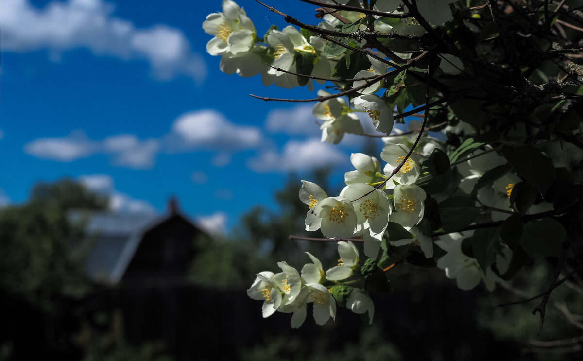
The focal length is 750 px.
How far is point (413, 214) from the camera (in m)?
0.525
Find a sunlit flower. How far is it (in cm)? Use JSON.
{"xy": [311, 200], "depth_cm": 56.8}
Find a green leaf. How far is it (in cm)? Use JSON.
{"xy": [531, 165], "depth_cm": 54.9}
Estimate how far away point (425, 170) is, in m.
0.535
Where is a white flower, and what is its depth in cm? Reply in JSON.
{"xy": [369, 208], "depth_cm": 52.4}
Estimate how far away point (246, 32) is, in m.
0.639
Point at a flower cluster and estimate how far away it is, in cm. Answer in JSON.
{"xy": [312, 288], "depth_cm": 59.3}
